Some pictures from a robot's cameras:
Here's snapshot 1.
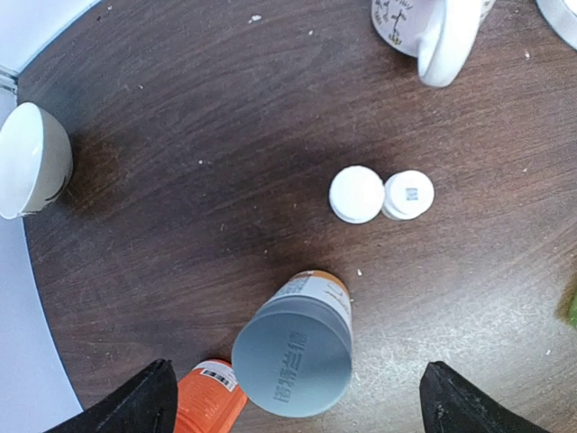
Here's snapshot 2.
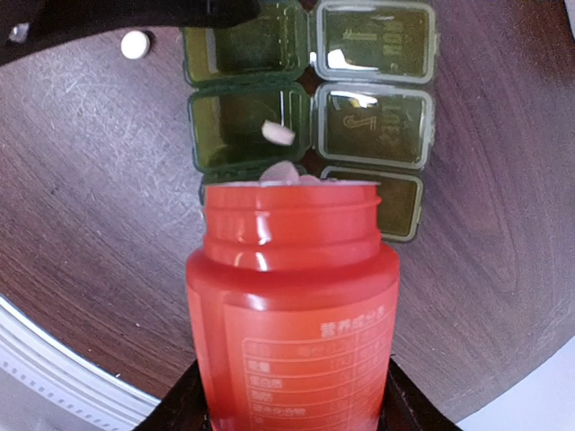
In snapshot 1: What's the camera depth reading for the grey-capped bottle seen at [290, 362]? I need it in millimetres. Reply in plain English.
The grey-capped bottle seen at [290, 362] appears at a camera distance of 116 mm.
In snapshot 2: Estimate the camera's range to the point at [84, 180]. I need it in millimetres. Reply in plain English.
The distance from the camera to the point at [84, 180] is 121 mm.
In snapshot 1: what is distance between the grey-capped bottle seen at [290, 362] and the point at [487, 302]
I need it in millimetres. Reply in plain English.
Measured in 3D, the distance from the grey-capped bottle seen at [290, 362] to the point at [487, 302] is 174 mm.
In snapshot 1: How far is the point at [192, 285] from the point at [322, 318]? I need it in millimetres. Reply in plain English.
The point at [322, 318] lies at a distance from the point at [192, 285] of about 157 mm.
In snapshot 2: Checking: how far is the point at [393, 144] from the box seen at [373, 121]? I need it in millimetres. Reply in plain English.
The distance of the point at [393, 144] from the box seen at [373, 121] is about 10 mm.
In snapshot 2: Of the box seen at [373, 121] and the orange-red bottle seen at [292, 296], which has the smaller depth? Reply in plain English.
The box seen at [373, 121] and the orange-red bottle seen at [292, 296] differ in depth, and the closer of them is the orange-red bottle.
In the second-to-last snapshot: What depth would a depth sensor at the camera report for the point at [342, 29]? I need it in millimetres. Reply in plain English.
The camera is separated from the point at [342, 29] by 219 mm.
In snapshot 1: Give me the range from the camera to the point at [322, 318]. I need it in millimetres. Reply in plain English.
The point at [322, 318] sits 117 mm from the camera.
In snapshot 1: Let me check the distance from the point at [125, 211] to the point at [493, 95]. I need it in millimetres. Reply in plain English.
The distance separating the point at [125, 211] and the point at [493, 95] is roughly 338 mm.
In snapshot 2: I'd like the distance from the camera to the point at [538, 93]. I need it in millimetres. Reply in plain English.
As far as I can tell, the point at [538, 93] is 123 mm from the camera.
